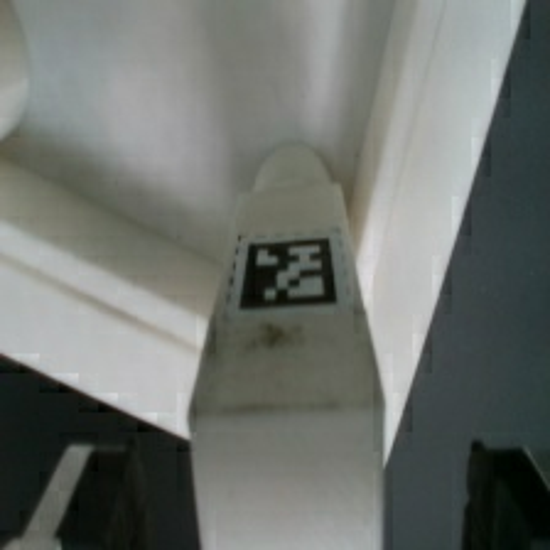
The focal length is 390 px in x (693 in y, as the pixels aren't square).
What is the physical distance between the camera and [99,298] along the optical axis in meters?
0.13

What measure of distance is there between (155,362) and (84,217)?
0.134 feet

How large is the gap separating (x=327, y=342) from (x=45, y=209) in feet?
0.38

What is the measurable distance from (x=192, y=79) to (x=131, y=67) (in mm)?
22

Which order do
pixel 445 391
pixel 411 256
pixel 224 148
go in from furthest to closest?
1. pixel 445 391
2. pixel 224 148
3. pixel 411 256

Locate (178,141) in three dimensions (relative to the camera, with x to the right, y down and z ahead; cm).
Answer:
(-3.7, -2.7, 14.2)

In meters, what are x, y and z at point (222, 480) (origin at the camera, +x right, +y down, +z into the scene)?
(-0.009, 0.018, 0.061)

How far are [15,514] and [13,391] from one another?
43mm

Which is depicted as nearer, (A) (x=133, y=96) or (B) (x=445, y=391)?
(A) (x=133, y=96)

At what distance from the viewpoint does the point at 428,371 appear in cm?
16.4

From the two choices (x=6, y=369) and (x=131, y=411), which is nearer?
(x=131, y=411)

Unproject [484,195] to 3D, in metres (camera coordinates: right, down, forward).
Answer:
(0.077, -0.016, 0.145)

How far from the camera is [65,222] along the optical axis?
0.448 feet

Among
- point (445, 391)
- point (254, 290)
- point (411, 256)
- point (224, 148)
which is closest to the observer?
point (254, 290)

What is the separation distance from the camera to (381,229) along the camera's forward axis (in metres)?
0.12

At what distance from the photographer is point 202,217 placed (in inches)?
5.86

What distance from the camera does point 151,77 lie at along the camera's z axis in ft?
0.45

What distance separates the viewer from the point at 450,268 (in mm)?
153

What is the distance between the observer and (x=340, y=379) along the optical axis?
62 millimetres

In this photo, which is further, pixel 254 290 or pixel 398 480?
pixel 398 480

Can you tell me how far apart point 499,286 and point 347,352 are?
0.379 ft

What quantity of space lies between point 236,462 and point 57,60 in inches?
4.72

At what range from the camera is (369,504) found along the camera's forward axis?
6.2 cm
